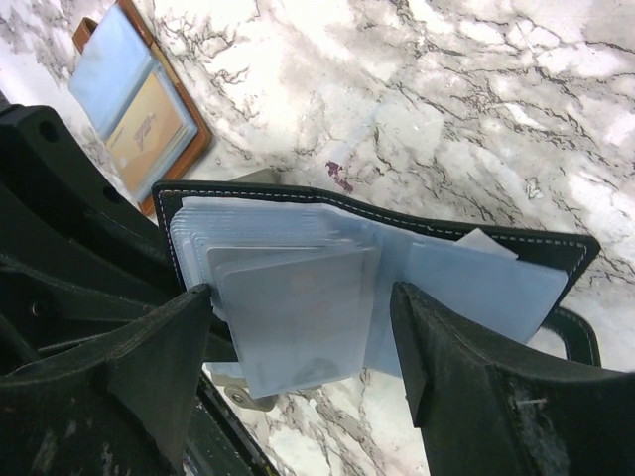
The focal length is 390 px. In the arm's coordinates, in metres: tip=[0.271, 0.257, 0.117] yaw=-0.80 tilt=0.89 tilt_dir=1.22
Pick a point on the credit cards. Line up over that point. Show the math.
Credit cards: pixel (298, 342)
Where the gripper would land: (305, 291)
Error right in the picture ≈ -0.010 m
Error up in the picture ≈ -0.024 m
Picture right, in the arm's axes = (cos(yaw), sin(yaw)) = (cos(-0.80), sin(-0.80)) = (0.697, -0.717)
Picture up, in the arm's axes = (-sin(yaw), cos(yaw)) = (0.717, 0.697)
Move = error right × picture right + error up × picture up = -0.010 × (0.697, -0.717) + (-0.024) × (0.717, 0.697) = (-0.024, -0.010) m
Target = tip + move = (0.271, 0.257) + (-0.024, -0.010) = (0.247, 0.247) m
Distance to move = √((-0.024)² + (-0.010)²) = 0.026 m
Lined up already (within 0.02 m)? 0.026 ≥ 0.02, so no
